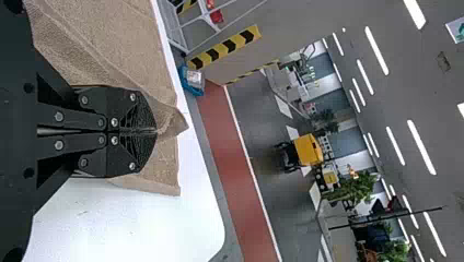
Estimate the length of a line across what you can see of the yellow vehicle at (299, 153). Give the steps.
True size ≈ 51.5 cm
Endpoints: (295, 140), (304, 166)
Size in the image = √((304 − 295)² + (166 − 140)²) = 28 px
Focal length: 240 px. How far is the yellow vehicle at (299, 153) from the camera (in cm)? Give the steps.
Depth = focal length × true size / size in the image = 240 × 51.5 / 28 = 441.4 cm
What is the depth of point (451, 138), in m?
3.704
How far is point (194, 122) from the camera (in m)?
2.149
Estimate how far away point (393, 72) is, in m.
5.099
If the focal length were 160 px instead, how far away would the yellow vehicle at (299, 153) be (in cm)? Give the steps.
Depth = focal length × true size / size in the image = 160 × 51.5 / 28 = 294.3 cm
